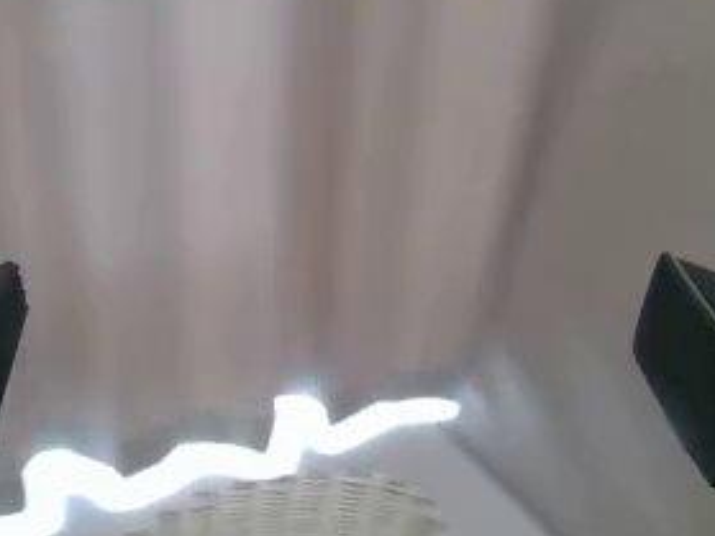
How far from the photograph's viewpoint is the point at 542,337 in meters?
1.166

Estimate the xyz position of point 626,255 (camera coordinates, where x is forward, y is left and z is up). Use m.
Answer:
(1.041, -0.322, 0.015)

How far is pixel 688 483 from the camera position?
103.0 centimetres

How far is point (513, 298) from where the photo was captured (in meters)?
1.193

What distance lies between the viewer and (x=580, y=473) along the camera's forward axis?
114.7 cm

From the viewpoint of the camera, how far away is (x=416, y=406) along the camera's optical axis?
140.1 cm

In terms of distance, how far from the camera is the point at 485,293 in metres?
1.241

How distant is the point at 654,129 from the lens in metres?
0.989

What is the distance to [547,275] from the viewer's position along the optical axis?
1.143 m

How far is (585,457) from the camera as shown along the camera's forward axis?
1.140m
